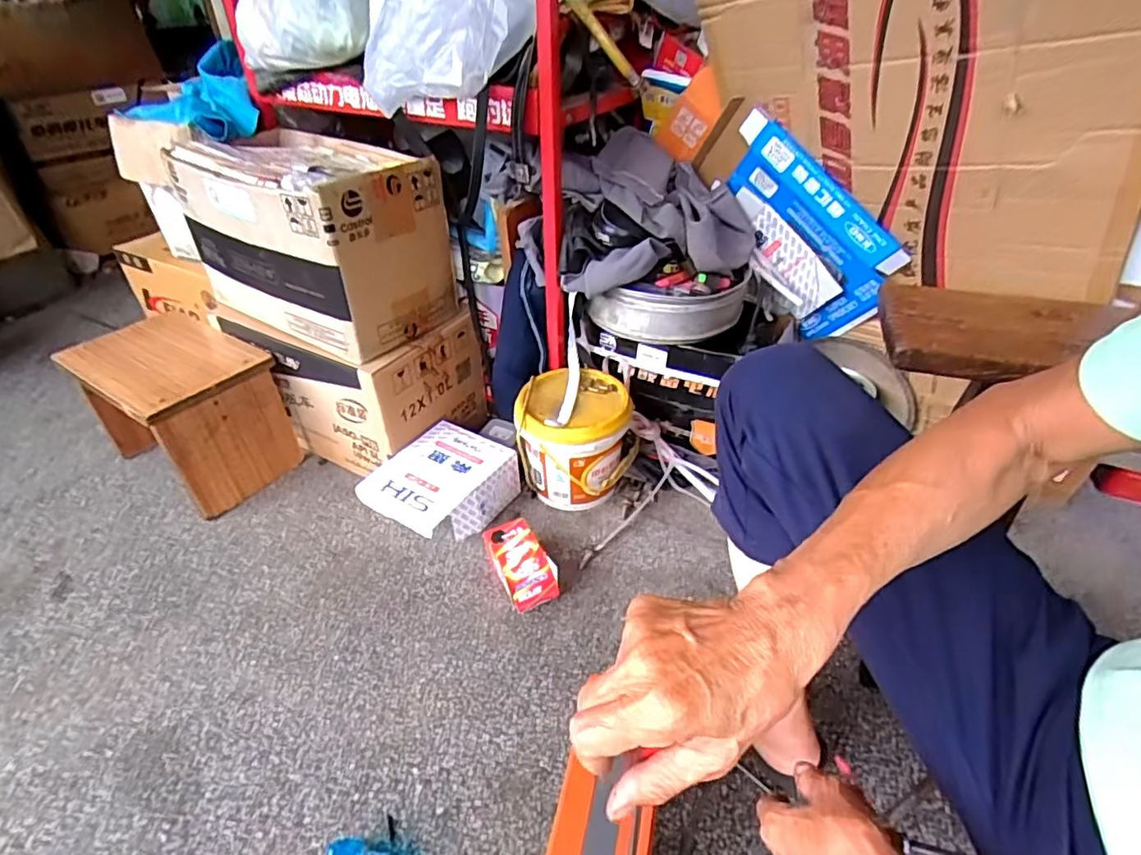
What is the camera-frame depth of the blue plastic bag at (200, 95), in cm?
94.9
